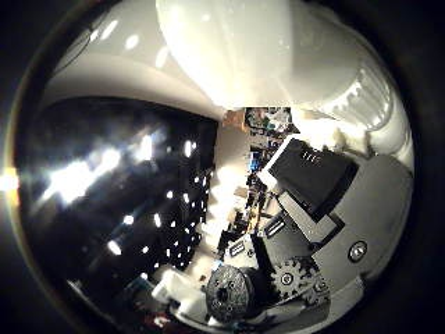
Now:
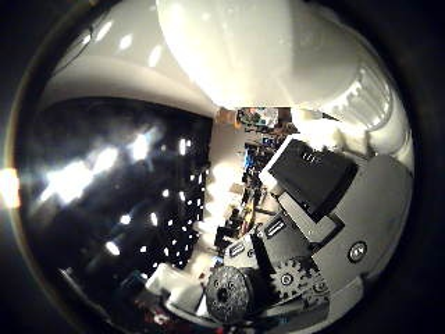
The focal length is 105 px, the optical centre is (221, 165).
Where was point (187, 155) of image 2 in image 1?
[192, 156]
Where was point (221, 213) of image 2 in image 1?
[225, 216]
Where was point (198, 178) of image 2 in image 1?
[202, 181]
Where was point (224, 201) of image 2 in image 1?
[228, 204]
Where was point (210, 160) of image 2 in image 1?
[215, 163]
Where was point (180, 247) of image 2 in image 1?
[182, 248]
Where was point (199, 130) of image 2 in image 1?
[203, 131]
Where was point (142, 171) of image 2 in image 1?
[146, 172]
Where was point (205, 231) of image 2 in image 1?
[207, 233]
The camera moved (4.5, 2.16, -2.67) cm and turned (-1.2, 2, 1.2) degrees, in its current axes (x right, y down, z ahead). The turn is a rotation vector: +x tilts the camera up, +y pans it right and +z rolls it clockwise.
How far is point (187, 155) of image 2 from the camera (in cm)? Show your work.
Match in image 1: (192, 156)
Lens distortion: small
With the camera's turn undone = (192, 156) rotated by (1.2, -2, -1.2) degrees = (188, 154)
Parallax in x = 188 − 187 = 1 px, too small to triangulate
Depth by eye ≈ 445.3 cm
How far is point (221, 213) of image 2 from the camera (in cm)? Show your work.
Match in image 1: (225, 216)
Lens distortion: small
With the camera's turn undone = (225, 216) rotated by (1.2, -2, -1.2) degrees = (222, 213)
Parallax in x = 222 − 221 = 1 px, too small to triangulate
Depth by eye ≈ 568.2 cm
